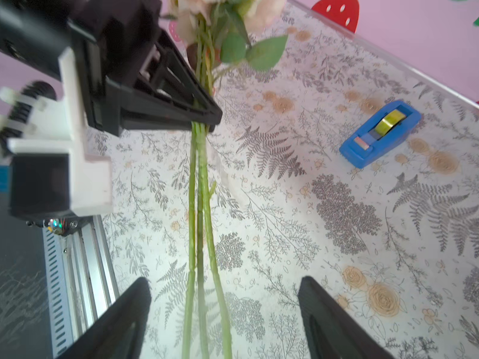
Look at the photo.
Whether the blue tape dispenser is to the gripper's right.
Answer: Yes
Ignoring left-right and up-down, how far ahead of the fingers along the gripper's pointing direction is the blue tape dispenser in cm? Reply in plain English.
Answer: Around 27.2 cm to go.
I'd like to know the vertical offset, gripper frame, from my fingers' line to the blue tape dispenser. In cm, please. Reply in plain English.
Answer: You need 0.2 cm up.
